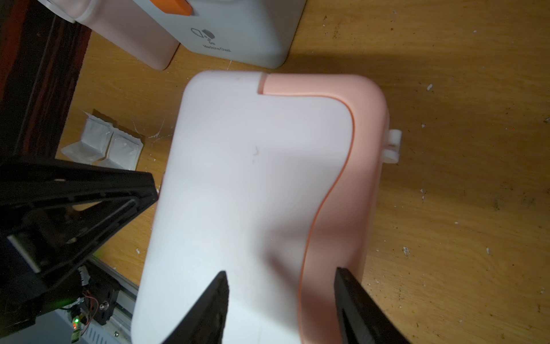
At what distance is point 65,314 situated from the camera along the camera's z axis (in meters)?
0.387

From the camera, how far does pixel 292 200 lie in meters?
0.111

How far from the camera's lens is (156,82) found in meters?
0.388

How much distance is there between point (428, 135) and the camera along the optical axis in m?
0.227

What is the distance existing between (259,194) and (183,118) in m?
0.084

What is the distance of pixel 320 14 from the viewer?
28.8 cm

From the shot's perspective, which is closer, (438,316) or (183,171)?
(183,171)

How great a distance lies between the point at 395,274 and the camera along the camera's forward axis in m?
0.222

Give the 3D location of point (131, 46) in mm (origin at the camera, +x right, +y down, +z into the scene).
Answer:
(-246, -193, 320)

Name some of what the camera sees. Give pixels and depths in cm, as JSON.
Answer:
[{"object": "small white clip", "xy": [393, 146], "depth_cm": 11.2}]

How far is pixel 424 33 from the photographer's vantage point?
0.240m

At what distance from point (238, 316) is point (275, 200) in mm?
69

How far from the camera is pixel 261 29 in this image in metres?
0.231

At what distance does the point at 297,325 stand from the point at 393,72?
278 millimetres

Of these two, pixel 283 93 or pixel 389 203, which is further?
pixel 389 203

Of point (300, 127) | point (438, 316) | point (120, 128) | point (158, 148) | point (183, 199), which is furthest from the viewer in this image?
point (120, 128)

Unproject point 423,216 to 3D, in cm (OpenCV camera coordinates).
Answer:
(16.5, 4.9, 21.9)

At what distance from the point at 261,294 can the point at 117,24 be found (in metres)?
0.399
